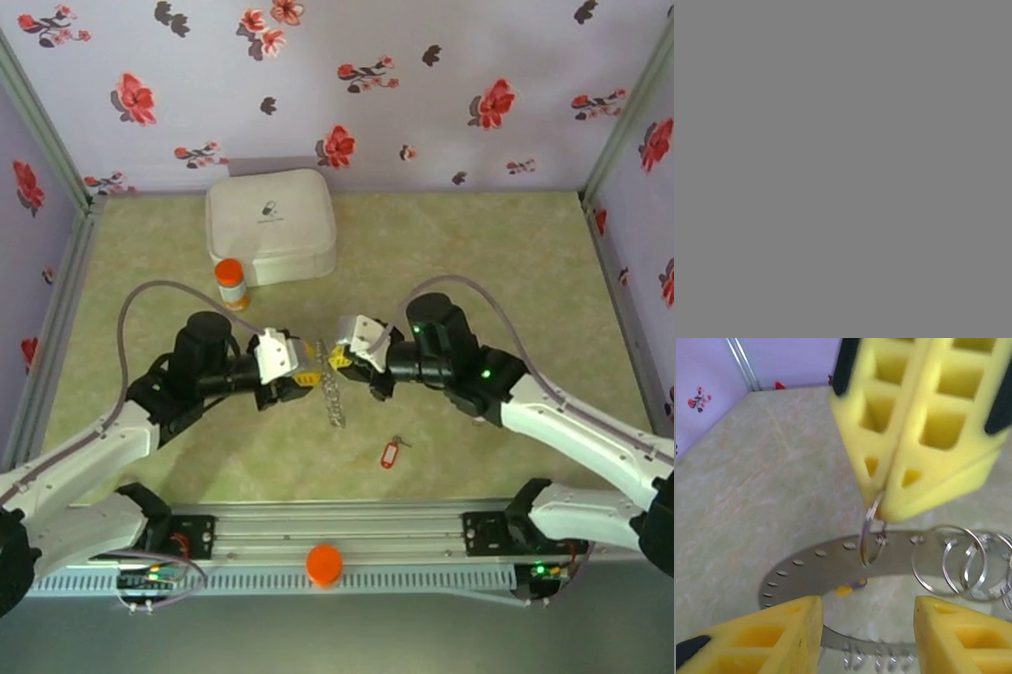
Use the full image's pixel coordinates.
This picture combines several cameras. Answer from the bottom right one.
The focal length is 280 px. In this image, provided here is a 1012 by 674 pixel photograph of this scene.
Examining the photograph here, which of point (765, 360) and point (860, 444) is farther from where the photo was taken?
point (765, 360)

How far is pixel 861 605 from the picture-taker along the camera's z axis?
292 mm

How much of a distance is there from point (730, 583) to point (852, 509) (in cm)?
18.4

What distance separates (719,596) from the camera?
0.347m

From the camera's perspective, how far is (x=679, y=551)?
42.0cm

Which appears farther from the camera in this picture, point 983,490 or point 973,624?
point 983,490

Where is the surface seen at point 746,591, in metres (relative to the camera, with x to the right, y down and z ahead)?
(-0.118, 0.103, 0.342)

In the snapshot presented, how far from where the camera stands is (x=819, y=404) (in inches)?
25.20

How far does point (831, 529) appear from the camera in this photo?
373mm

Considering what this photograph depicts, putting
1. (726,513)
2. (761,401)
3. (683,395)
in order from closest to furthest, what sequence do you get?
(726,513)
(683,395)
(761,401)

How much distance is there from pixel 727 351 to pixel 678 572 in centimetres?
60.8

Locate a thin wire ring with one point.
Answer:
(870,535)

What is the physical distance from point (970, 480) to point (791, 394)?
718 mm

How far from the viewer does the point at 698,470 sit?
564 millimetres

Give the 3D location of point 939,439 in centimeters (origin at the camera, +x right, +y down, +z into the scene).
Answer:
(2.8, -1.9, 7.7)

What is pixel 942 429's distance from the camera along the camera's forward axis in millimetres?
73

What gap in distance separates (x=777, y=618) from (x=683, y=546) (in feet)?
1.359

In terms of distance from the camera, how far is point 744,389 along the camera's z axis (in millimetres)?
798
